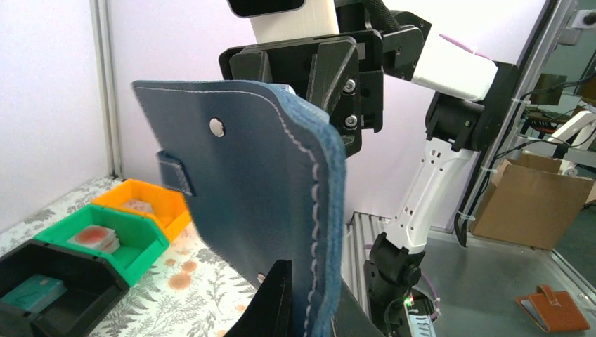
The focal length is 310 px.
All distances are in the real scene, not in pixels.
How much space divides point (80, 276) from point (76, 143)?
1.308 ft

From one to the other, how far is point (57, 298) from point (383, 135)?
2.448 feet

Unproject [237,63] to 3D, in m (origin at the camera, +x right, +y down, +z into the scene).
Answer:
(-0.035, -0.060, 0.174)

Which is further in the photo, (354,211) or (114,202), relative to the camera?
(354,211)

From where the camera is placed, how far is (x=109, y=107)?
82.4cm

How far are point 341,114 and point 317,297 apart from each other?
0.411 feet

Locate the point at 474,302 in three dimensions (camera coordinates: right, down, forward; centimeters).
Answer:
(37.1, 28.5, 63.8)

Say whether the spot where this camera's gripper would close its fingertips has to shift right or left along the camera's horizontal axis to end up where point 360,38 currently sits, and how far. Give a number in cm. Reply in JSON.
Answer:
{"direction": "right", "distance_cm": 3.4}

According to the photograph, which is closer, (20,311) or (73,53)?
(20,311)

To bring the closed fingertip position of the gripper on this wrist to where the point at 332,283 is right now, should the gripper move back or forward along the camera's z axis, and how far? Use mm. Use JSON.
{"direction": "back", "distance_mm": 27}

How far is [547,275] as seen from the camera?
29.99 inches

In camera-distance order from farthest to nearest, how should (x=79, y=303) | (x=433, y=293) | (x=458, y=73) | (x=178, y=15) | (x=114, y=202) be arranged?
(x=178, y=15), (x=114, y=202), (x=433, y=293), (x=79, y=303), (x=458, y=73)

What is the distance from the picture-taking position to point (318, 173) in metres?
0.06

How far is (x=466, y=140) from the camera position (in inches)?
16.97

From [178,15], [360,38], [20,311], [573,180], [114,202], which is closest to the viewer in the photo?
[360,38]

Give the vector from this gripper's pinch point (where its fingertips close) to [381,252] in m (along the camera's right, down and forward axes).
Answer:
(0.147, 0.119, 0.455)

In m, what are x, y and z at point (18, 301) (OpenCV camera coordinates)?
(-0.432, 0.207, 0.466)

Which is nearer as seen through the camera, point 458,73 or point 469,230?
point 458,73

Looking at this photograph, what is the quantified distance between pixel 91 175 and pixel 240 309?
1.958 feet

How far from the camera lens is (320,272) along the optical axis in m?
0.07

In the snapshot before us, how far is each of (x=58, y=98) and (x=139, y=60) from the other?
20.5 centimetres

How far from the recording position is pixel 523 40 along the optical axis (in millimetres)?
661

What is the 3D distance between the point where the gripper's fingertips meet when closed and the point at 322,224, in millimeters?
38

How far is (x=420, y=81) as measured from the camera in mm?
337

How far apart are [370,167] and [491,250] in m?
0.40

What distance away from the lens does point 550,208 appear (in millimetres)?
817

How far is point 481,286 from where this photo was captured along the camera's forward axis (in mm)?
687
